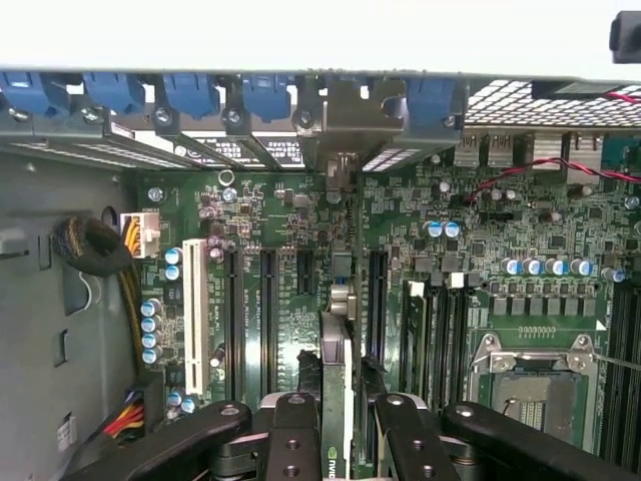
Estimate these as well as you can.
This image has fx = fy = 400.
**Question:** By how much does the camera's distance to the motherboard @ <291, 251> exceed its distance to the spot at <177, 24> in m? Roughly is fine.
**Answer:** 0.16 m

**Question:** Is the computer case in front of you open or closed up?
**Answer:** Open

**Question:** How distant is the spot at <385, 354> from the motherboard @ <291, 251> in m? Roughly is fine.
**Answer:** 0.08 m

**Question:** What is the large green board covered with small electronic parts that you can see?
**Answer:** A motherboard

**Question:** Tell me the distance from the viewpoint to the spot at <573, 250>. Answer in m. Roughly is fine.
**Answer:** 0.23 m

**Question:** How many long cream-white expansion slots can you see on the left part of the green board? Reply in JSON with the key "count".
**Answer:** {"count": 1}

